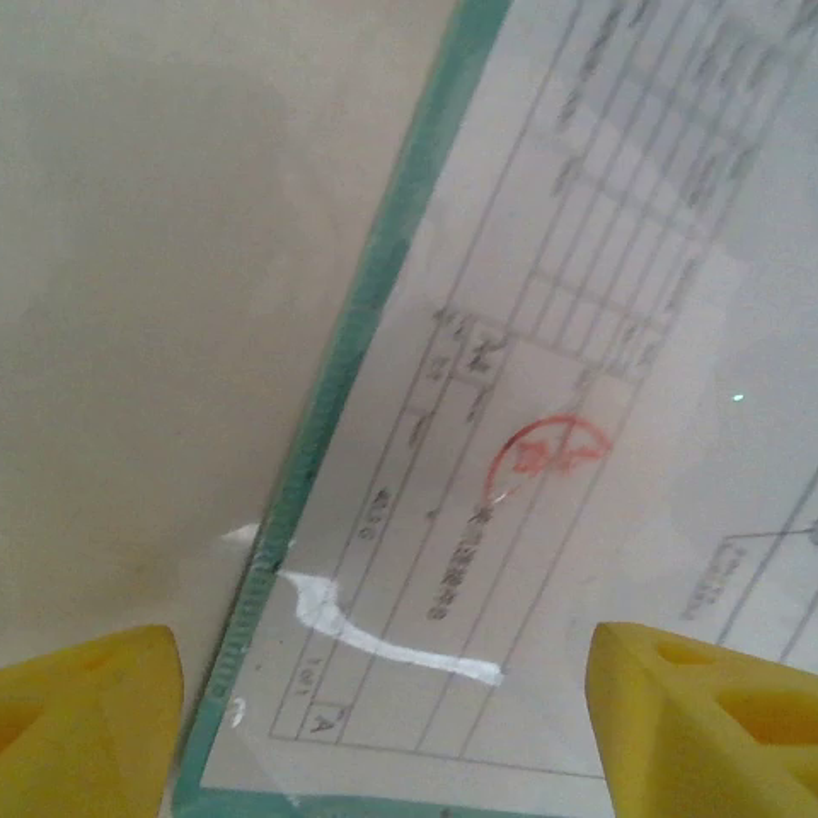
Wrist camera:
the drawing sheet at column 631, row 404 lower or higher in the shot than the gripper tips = higher
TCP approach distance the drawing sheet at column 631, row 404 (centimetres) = 4
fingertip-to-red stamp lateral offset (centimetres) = 3 to the right
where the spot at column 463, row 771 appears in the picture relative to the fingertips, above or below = below
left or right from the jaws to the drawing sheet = right
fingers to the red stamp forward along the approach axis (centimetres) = 3
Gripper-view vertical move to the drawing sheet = up
